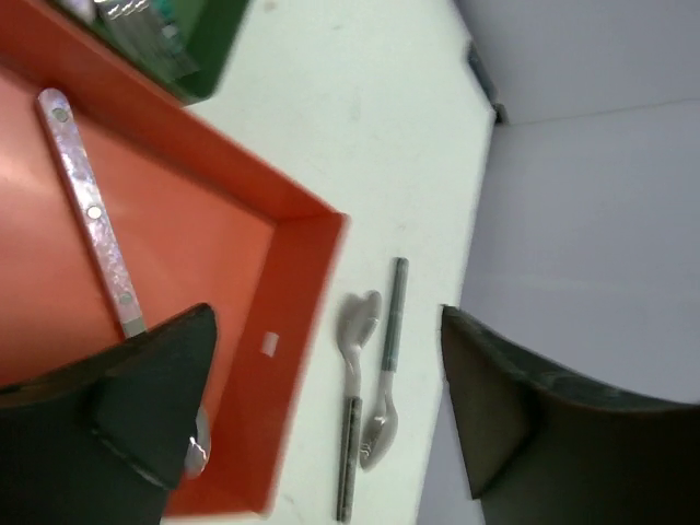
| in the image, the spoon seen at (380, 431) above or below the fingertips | below |
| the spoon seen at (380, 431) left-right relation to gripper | right |
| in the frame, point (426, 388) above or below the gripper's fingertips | below |
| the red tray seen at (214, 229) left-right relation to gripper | left |
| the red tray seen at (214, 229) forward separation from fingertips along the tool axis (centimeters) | 10.8 |
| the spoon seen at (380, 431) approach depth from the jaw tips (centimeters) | 5.9 |
